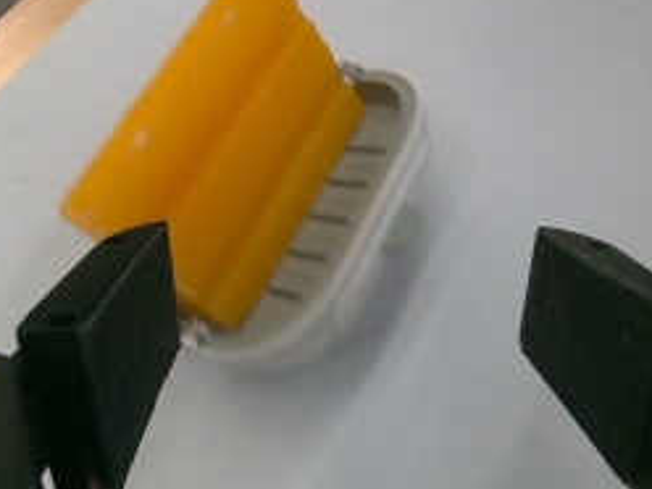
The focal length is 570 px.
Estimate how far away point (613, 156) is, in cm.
25.8
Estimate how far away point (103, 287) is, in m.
0.083
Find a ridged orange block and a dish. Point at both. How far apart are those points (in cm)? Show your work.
Ridged orange block: at (224, 161), depth ≈ 18.7 cm
Dish: at (348, 261), depth ≈ 20.2 cm
Gap across the image ≈ 5.3 cm
Depth gap = 20.2 - 18.7 = 1.5 cm
Straight-line distance = √(gap across the image² + depth gap²) = √(5.3² + 1.5²) = 5.5 cm
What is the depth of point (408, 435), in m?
0.221
